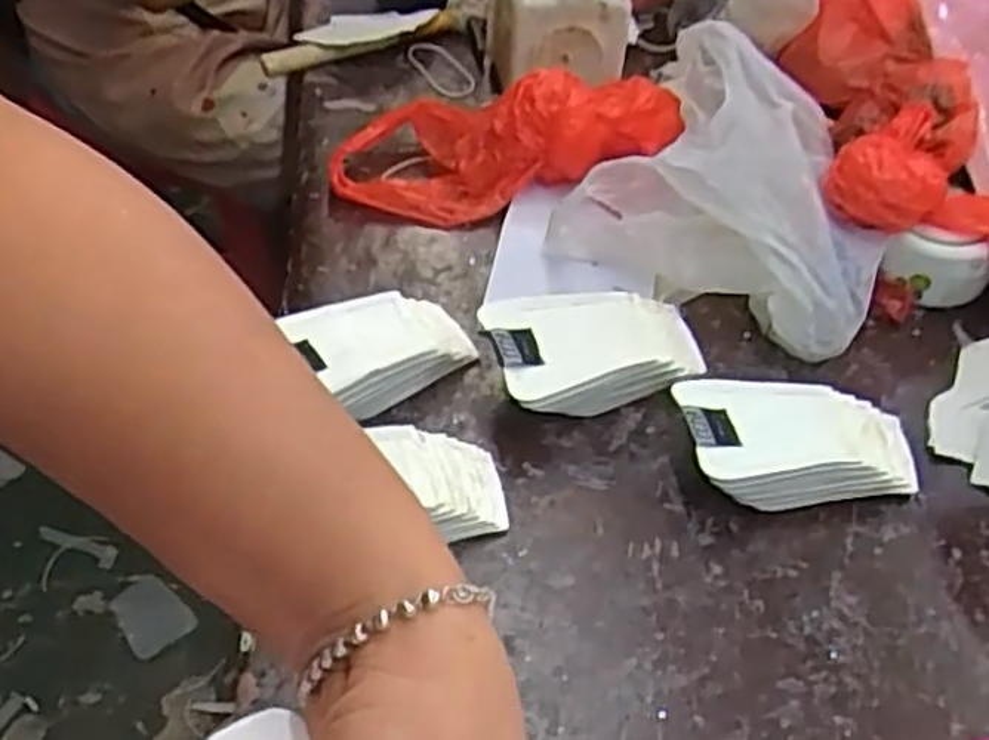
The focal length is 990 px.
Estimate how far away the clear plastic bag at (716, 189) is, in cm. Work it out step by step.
Opposite edges: (568, 195), (864, 321)
Real size ≈ 24.5 cm
Size in the image = √((864 - 568)² + (321 - 195)²) = 322 px
Distance = focal length · real size / size in the image = 990 · 24.5 / 322 = 75.3 cm
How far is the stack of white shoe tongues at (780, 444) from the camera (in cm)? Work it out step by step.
Opposite edges: (694, 444), (910, 446)
Real size ≈ 14.0 cm
Size in the image = √((910 - 694)² + (446 - 444)²) = 216 px
Distance = focal length · real size / size in the image = 990 · 14.0 / 216 = 64.2 cm
